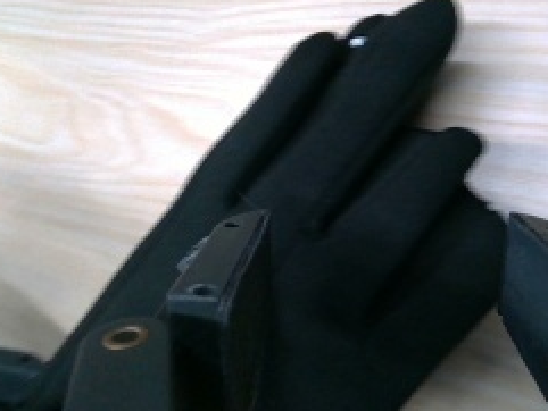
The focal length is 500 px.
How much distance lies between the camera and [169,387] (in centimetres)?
5.8

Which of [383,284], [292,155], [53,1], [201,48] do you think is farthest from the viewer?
[53,1]

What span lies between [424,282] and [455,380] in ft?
0.117

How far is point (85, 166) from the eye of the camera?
0.773 feet

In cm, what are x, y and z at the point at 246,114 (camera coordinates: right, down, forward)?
(-0.9, -3.1, 17.4)

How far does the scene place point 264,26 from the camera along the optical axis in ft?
0.689

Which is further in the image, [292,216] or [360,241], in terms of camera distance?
[292,216]

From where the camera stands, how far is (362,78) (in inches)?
5.93

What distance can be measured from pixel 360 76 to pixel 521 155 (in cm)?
5.4

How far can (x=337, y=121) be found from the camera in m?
0.153

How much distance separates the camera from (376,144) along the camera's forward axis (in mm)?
142

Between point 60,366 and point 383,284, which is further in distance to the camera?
point 60,366

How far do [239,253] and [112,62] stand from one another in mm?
201

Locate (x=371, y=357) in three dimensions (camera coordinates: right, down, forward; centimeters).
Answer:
(2.2, 3.4, 10.8)

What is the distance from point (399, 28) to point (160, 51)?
0.425 feet

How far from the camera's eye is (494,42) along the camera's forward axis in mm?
154

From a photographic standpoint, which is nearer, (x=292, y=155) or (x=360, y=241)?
(x=360, y=241)

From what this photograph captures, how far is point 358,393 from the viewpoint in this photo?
0.105 meters

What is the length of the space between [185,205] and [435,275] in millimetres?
99

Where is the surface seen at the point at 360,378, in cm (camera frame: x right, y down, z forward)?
(1.9, 3.8, 10.7)

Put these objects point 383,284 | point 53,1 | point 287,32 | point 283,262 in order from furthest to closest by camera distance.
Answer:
point 53,1 > point 287,32 > point 283,262 > point 383,284

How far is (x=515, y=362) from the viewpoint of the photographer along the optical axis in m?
0.119
